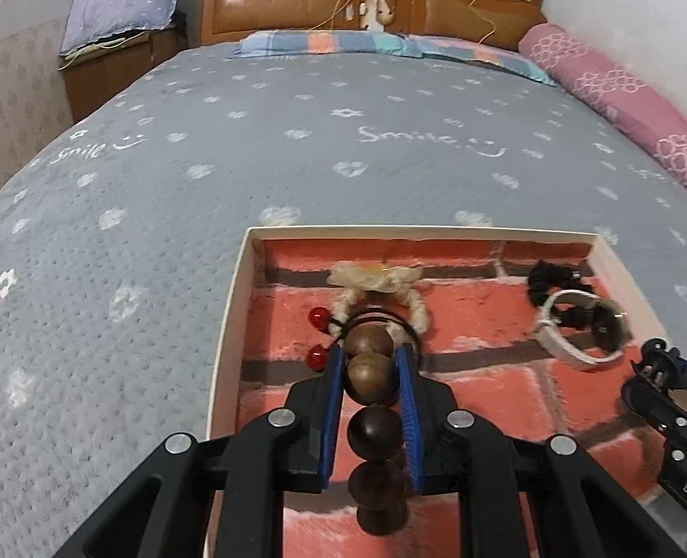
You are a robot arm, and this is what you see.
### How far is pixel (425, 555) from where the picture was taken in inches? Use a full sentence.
From the viewpoint of this photo, pixel (425, 555) is 5.0 inches away.

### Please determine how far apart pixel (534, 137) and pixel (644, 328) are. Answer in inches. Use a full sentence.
The direct distance between pixel (534, 137) and pixel (644, 328) works out to 18.6 inches.

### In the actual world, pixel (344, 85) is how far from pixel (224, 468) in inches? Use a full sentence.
The actual distance between pixel (344, 85) and pixel (224, 468) is close to 30.3 inches.

